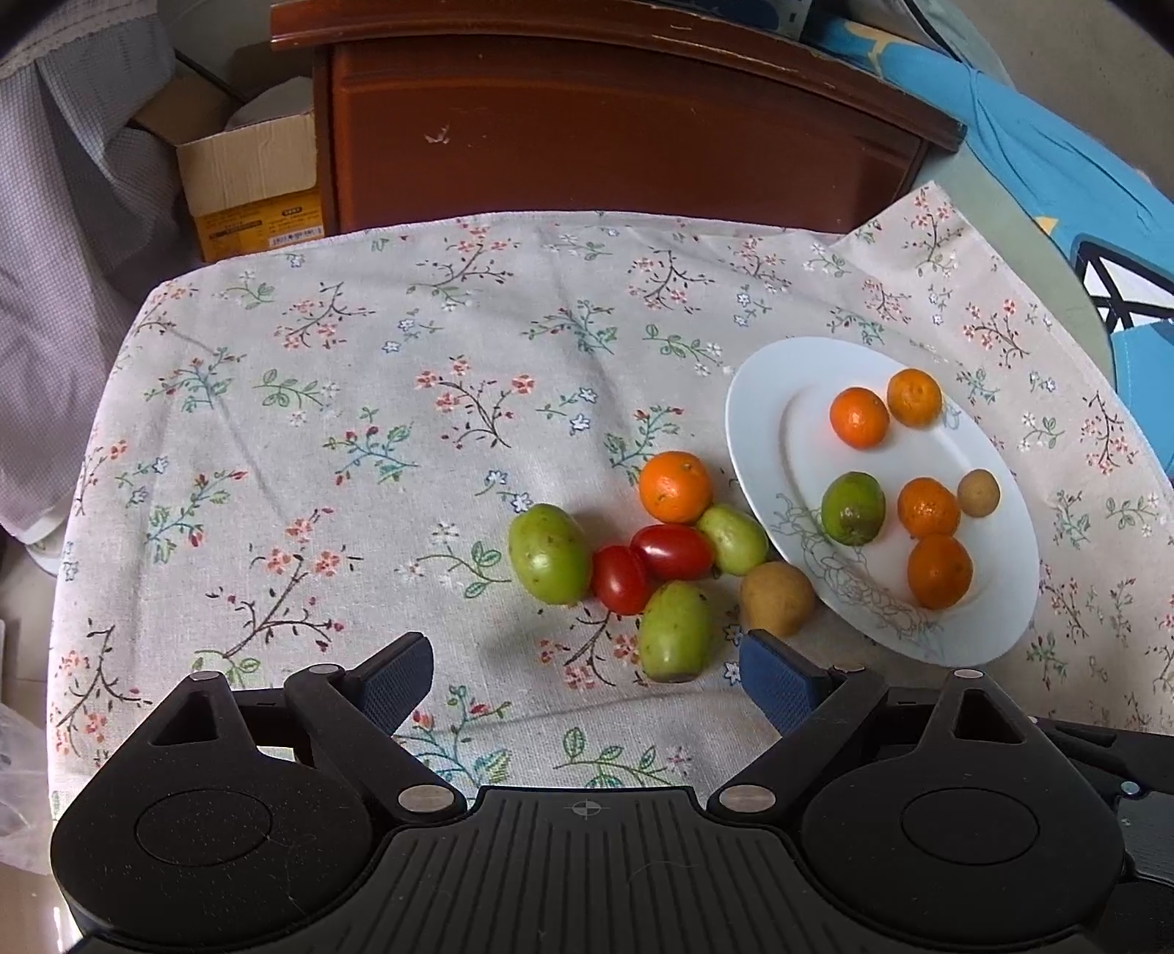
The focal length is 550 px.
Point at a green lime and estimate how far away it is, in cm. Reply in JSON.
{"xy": [853, 498], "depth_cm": 21.2}
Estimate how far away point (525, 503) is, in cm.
21.8
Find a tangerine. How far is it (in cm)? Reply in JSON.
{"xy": [674, 481], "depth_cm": 20.9}
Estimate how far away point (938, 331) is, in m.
0.362
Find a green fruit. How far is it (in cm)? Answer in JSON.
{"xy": [548, 548], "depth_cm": 18.2}
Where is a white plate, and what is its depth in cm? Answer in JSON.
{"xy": [784, 445], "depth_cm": 25.2}
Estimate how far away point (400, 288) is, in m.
0.279
